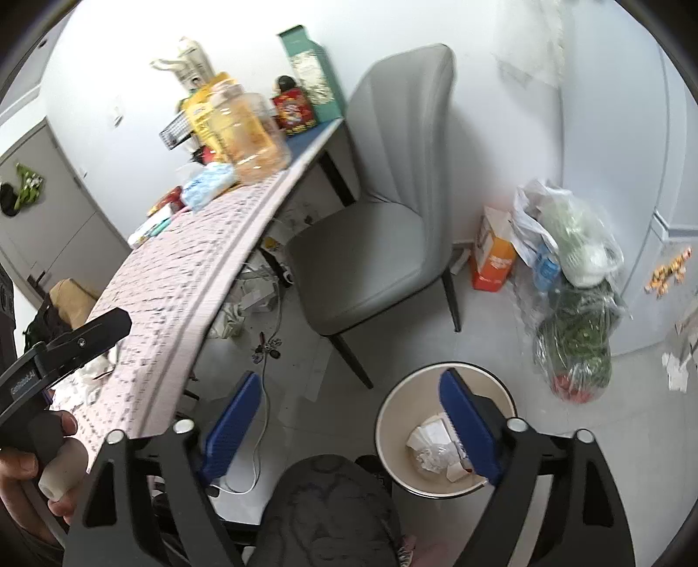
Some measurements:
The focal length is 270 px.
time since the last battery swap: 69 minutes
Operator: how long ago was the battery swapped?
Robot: 69 minutes
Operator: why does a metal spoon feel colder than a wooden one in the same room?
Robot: metal conducts heat away from your hand faster than wood does.
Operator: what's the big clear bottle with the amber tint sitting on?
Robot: the table
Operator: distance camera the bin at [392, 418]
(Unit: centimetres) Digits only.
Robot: 47.0
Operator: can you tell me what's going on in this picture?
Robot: it's a view over a gripper of a room with a cluttered table, a grey chair, an open bin with some trash in it and bags of veggies on the floor.
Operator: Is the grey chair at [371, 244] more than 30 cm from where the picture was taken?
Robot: Yes
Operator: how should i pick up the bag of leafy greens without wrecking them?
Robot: lift gently by the top, don't squeeze
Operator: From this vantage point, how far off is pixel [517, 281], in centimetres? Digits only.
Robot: 86.5
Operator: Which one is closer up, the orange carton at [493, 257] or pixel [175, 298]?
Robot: pixel [175, 298]
